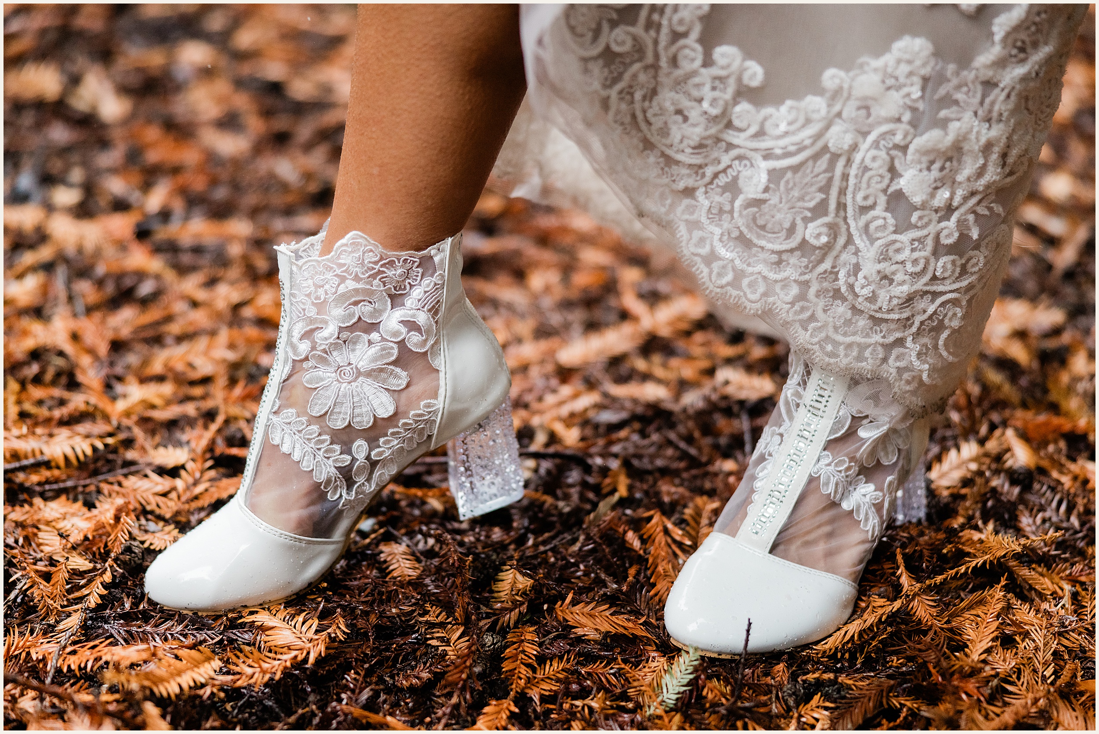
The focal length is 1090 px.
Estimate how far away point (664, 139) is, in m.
0.495
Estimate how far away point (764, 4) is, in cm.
47.5
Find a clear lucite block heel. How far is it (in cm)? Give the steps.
Pixel: (486, 465)
Endpoints: (474, 517), (506, 399)
Apparent size = √((506 - 474)² + (517 - 399)²) = 122 px
True size ≈ 7.0 cm
Depth = focal length · true size / apparent size = 1090 · 7.0 / 122 = 62.5 cm
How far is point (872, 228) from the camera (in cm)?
49.8
